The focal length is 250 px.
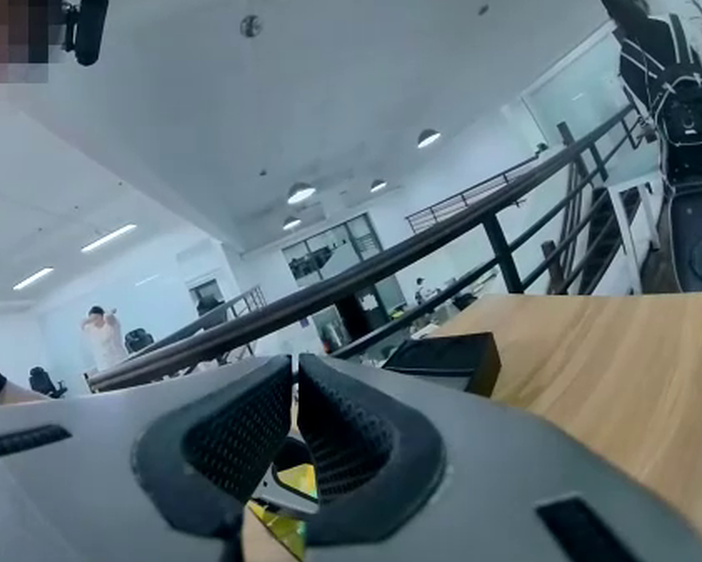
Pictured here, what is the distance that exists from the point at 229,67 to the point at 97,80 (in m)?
1.824

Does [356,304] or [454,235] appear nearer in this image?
[454,235]

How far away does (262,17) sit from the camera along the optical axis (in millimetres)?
1581

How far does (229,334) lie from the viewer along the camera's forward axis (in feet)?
2.285

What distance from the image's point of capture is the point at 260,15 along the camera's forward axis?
1.552 meters

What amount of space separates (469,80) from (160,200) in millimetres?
5967

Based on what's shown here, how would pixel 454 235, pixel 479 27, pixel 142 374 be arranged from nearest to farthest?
pixel 142 374, pixel 454 235, pixel 479 27

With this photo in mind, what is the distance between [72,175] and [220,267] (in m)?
3.295

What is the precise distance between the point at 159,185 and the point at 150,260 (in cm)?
382.2

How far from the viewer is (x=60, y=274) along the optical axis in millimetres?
3421

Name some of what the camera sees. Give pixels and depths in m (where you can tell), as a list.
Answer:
- lid (434, 357): 0.502 m
- table (662, 372)

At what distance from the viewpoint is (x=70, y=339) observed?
3.502 m

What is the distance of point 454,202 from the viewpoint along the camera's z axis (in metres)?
6.609

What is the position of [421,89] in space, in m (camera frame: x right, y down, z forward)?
(1.697, -3.966, 4.482)

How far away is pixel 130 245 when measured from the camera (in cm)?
414.9

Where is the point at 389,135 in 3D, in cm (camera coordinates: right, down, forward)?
(110.3, -360.0, 579.1)

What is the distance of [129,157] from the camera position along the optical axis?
3.531ft

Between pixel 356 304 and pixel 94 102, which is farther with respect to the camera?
pixel 356 304
